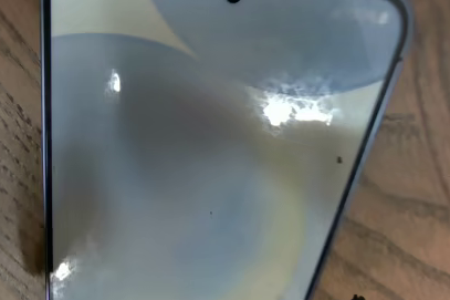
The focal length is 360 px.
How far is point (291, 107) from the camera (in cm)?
8.7
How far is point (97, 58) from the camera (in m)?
0.082
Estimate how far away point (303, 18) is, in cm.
7.9
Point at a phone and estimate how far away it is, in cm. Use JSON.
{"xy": [216, 95], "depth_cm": 8.5}
